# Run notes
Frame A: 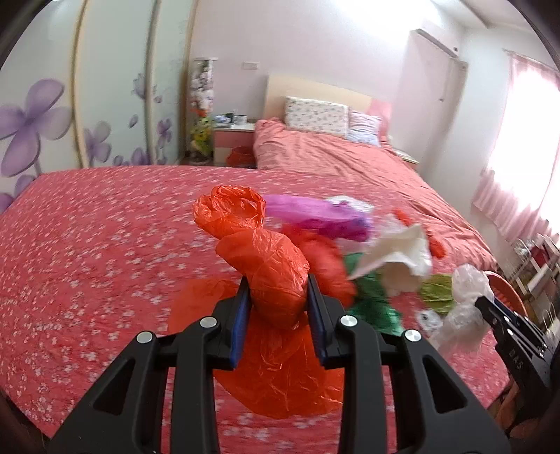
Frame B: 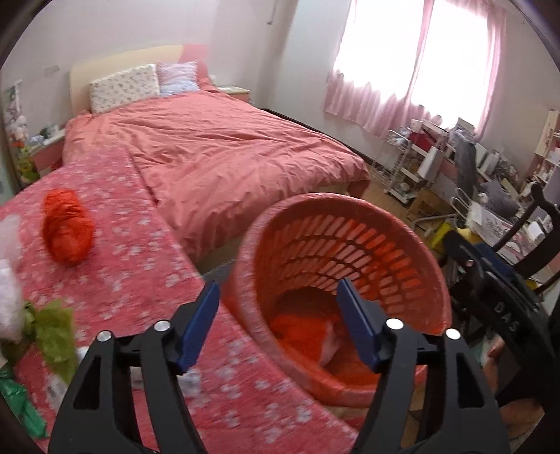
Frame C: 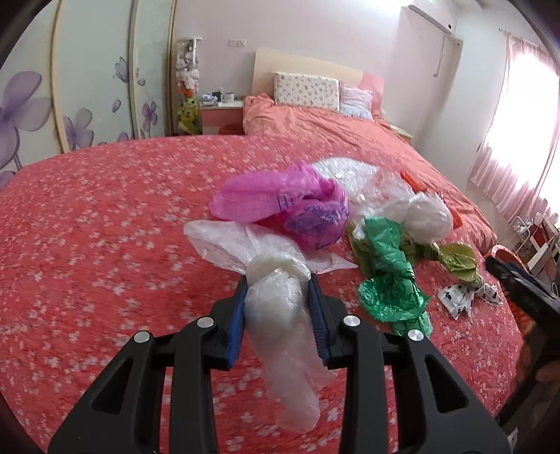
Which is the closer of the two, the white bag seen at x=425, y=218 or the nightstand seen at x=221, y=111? The white bag
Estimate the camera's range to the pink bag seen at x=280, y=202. Roughly 20 centimetres
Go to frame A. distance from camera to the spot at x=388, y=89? Roughly 201 centimetres
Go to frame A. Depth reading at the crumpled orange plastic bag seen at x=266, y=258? Roughly 10 centimetres
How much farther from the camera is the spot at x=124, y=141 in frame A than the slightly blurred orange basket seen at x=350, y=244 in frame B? 69 centimetres
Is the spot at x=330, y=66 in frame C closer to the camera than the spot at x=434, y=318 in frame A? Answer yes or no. No
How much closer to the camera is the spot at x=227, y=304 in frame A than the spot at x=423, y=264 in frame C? 14 centimetres
